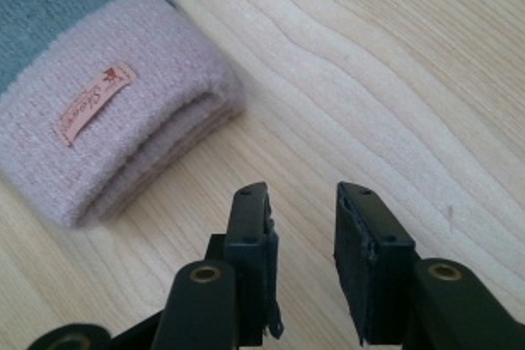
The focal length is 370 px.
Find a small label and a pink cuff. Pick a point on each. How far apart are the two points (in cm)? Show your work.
Small label: pixel (116, 77), depth: about 12.0 cm
Pink cuff: pixel (80, 180), depth: about 11.6 cm
Offset across the image: about 3.5 cm
Depth offset = 12.0 - 11.6 = 0.4 cm
Total distance = sqrt(offset across the image^2 + depth offset^2) = sqrt(3.5^2 + 0.4^2) = 3.5 cm
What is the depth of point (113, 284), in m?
0.143
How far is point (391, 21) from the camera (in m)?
0.160
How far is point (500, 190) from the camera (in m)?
0.146
